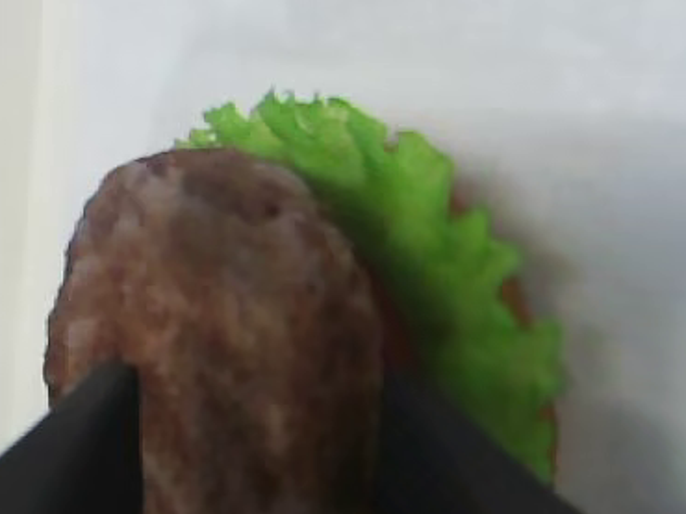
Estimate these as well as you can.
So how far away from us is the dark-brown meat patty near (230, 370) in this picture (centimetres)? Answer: 11.6
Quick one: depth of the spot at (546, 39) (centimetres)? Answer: 15.4
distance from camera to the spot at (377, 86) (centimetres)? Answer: 17.7
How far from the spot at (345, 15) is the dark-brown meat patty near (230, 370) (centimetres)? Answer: 9.2
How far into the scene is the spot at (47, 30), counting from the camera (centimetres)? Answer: 25.1
